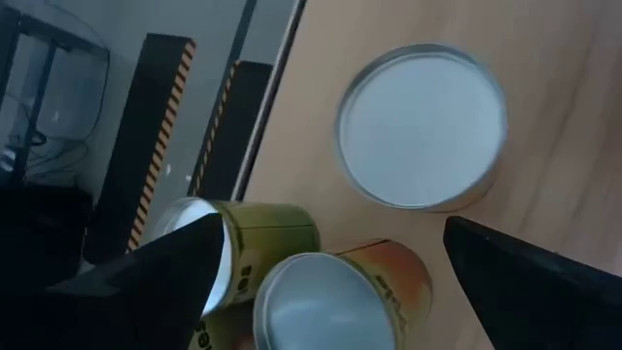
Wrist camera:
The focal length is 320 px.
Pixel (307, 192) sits 0.251 m from the camera.
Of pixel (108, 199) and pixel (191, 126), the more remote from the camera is pixel (108, 199).
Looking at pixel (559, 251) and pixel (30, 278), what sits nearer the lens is pixel (559, 251).
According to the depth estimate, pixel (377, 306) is 0.120 m from the camera.
